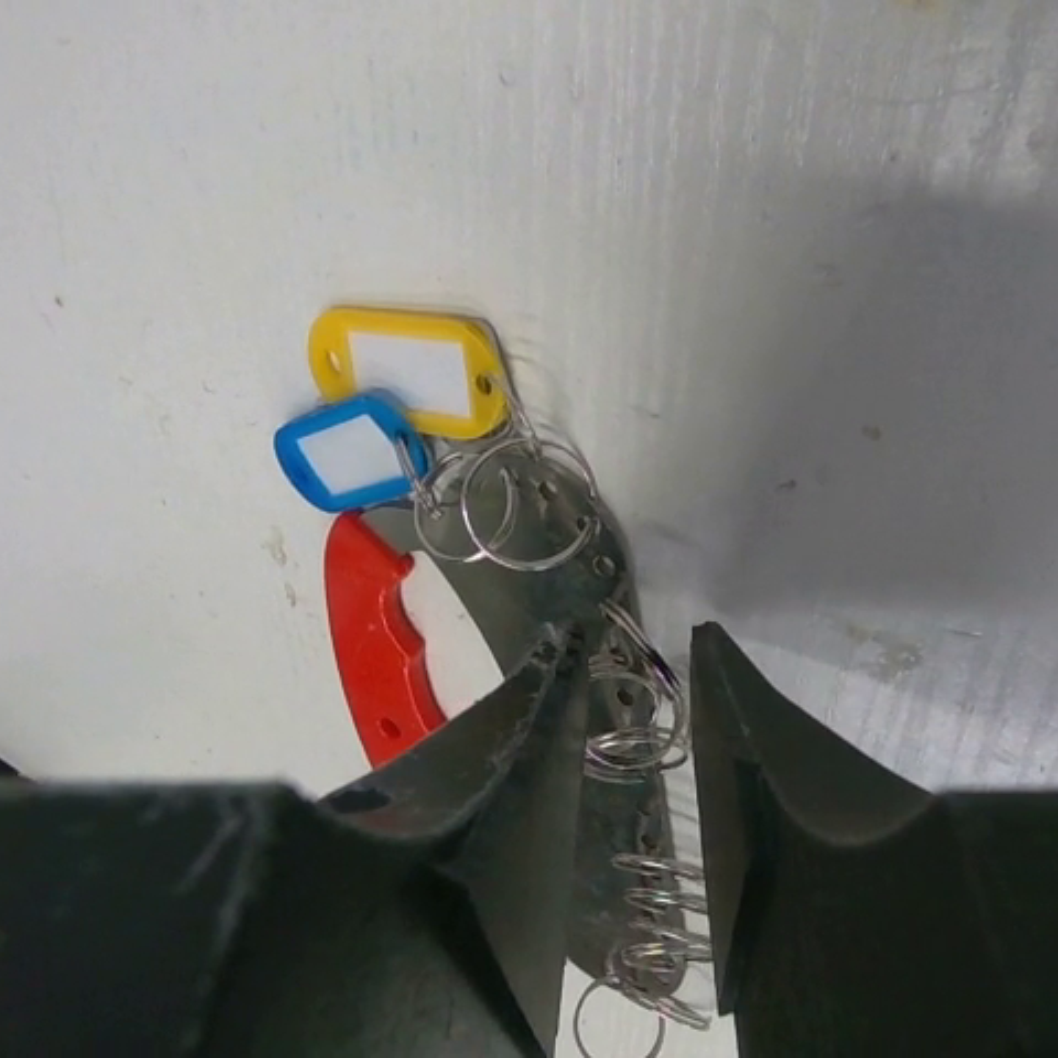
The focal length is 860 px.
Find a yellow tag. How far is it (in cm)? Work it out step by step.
Pixel: (439, 362)
Edges: (403, 408), (415, 313)
Size in pixels = sqrt((415 - 403)^2 + (408 - 313)^2) = 96 px
Physical size: about 1.9 cm
Depth = focal length * physical size / size in pixels = 860 * 1.9 / 96 = 17.0 cm
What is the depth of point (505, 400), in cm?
15.4
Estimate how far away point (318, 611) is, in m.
0.22
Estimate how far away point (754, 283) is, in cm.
12.5
